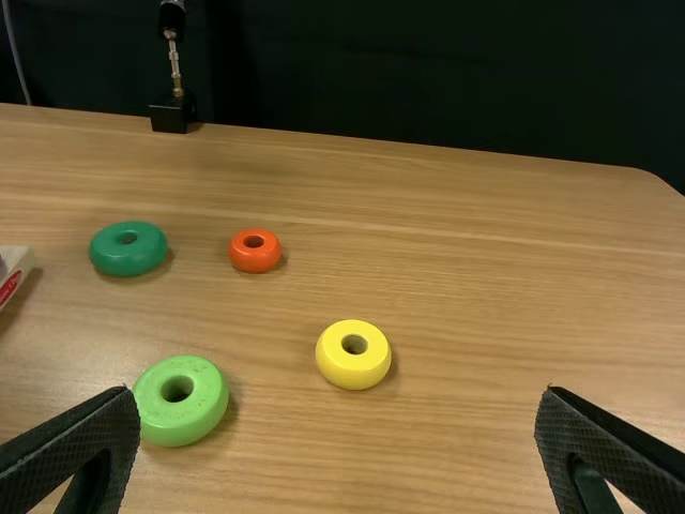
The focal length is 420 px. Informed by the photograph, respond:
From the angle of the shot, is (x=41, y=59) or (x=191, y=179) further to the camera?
(x=41, y=59)

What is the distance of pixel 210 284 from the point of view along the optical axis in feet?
1.08

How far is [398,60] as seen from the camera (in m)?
0.63

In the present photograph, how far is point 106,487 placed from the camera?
83 mm

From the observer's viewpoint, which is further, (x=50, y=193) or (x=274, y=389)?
(x=50, y=193)

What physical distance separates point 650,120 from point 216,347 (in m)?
0.73

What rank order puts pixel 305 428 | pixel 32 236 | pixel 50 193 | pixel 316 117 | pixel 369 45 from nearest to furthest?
pixel 305 428
pixel 32 236
pixel 50 193
pixel 369 45
pixel 316 117

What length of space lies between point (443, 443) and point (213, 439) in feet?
0.43

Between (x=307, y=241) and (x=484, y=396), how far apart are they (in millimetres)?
200

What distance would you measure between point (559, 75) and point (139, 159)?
23.70 inches

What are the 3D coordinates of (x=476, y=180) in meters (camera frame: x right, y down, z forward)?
(0.178, -0.099, 0.523)

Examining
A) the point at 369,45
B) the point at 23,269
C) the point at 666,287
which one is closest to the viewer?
the point at 23,269

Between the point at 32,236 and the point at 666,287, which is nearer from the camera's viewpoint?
the point at 32,236

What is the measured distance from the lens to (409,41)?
610 millimetres

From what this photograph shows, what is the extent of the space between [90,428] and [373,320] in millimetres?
248

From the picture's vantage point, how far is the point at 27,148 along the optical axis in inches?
19.09

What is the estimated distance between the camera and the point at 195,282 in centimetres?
33.0

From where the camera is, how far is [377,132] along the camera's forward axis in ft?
2.27

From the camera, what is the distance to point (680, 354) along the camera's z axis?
1.030 ft

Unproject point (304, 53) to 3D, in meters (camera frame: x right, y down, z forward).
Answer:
(-0.048, -0.316, 0.633)

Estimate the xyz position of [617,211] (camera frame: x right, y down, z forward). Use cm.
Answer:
(33.7, -5.7, 49.3)

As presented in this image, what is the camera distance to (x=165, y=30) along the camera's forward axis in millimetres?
529

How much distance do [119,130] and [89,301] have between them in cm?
33.7
